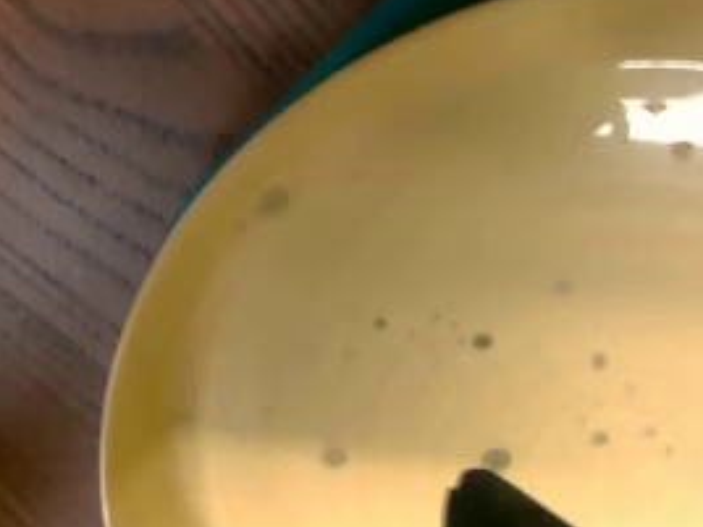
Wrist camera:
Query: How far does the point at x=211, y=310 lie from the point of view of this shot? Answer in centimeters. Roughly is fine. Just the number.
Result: 16
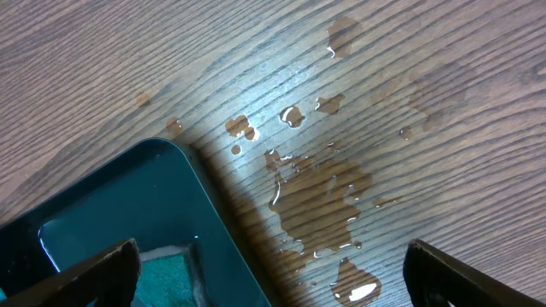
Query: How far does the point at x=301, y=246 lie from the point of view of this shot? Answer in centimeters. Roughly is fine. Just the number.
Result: 22
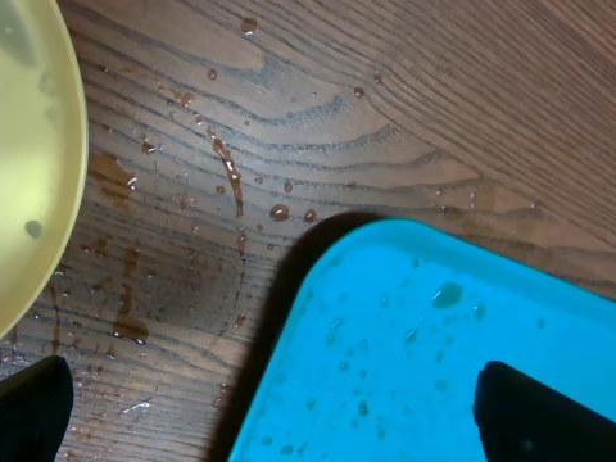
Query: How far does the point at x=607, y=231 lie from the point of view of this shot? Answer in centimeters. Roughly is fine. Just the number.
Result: 28
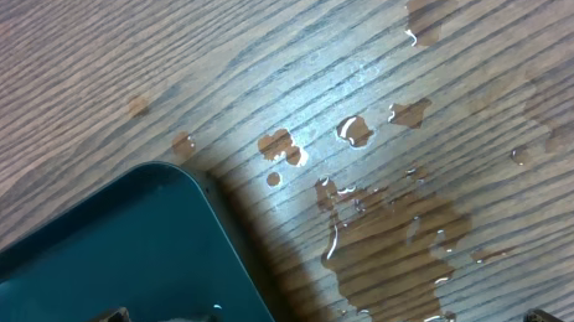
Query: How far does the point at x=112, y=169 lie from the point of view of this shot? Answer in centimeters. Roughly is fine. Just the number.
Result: 24
